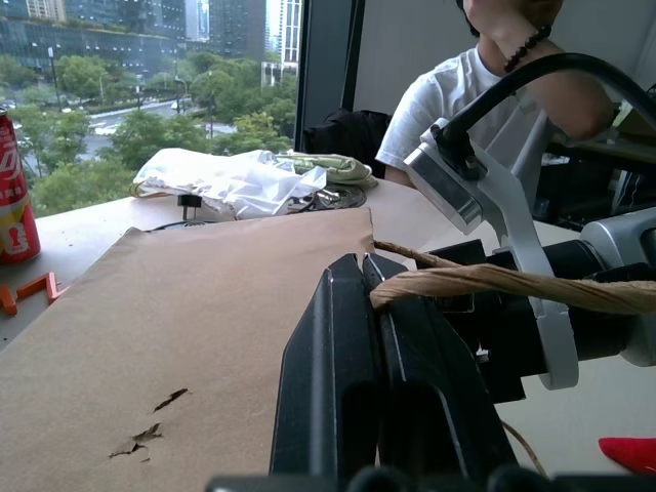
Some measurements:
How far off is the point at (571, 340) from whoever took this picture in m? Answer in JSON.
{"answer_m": 0.132}
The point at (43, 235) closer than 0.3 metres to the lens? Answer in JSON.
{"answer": false}
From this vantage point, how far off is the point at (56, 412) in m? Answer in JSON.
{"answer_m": 0.135}
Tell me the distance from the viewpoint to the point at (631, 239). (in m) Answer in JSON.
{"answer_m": 0.151}
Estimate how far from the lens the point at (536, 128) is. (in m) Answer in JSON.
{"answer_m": 0.840}
